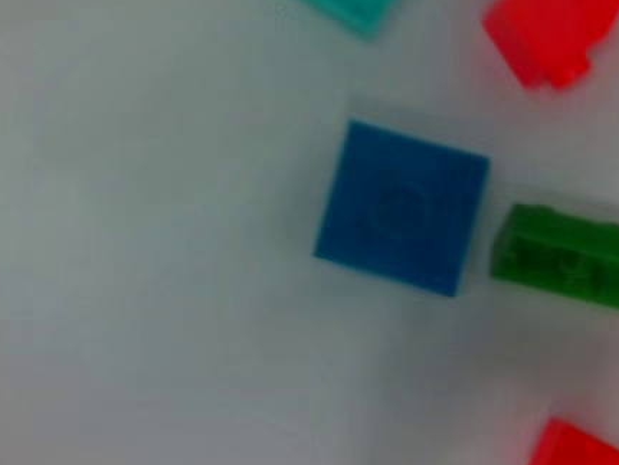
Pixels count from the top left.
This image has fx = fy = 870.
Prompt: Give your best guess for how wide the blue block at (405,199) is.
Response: Maybe 3.1 centimetres.

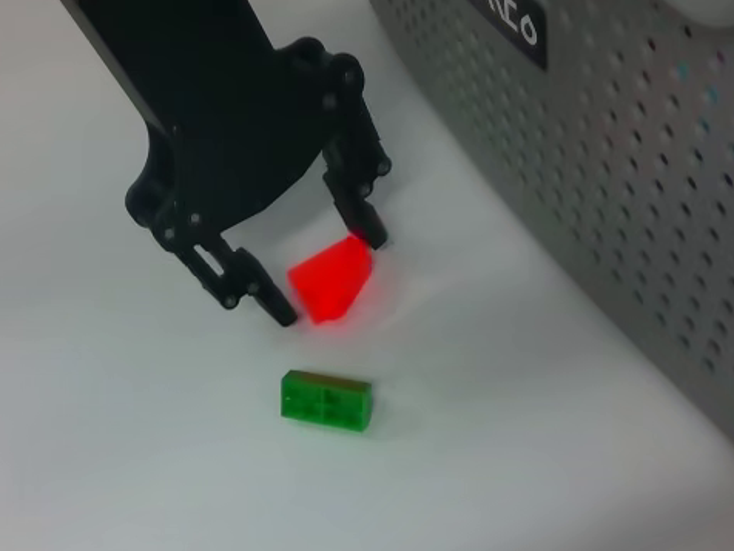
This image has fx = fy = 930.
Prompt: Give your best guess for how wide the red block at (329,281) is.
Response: Maybe 3.3 centimetres.

